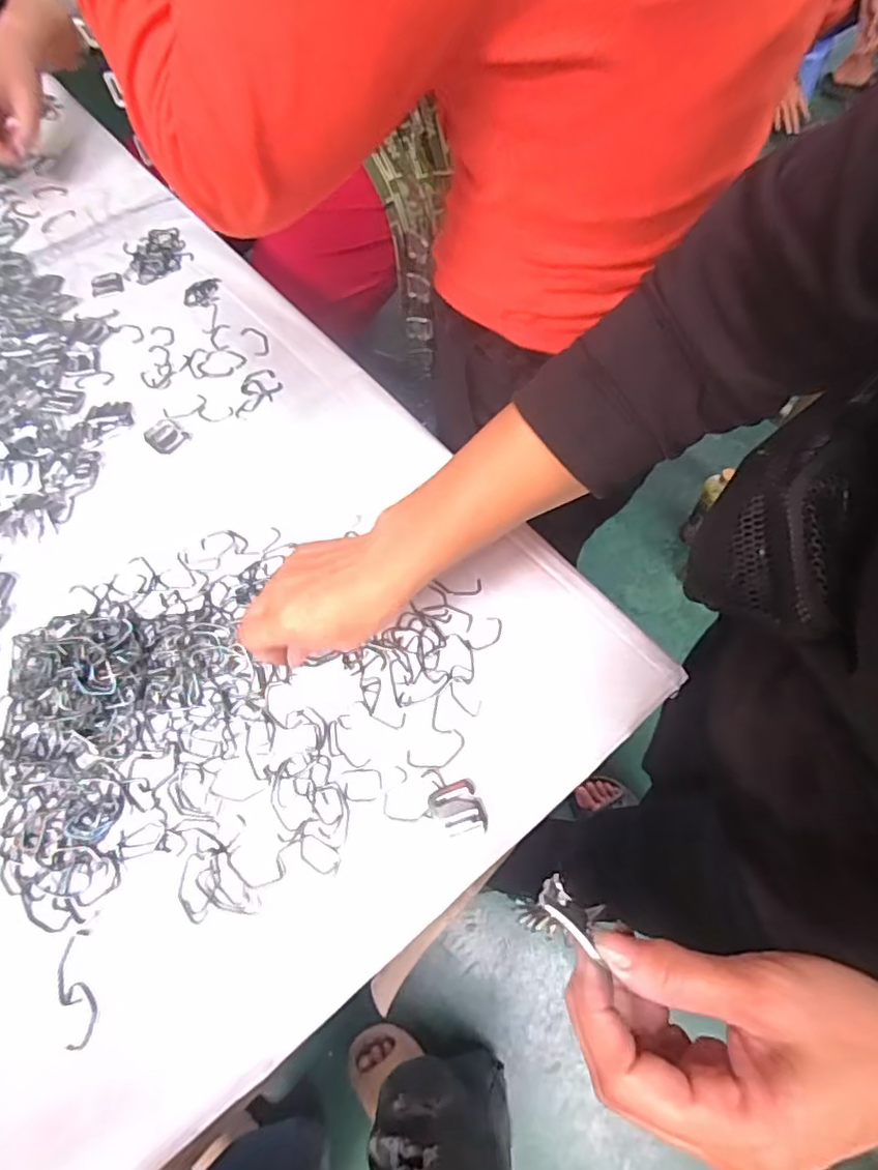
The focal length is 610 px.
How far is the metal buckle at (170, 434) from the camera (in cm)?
53.9
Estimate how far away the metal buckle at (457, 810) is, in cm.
38.3
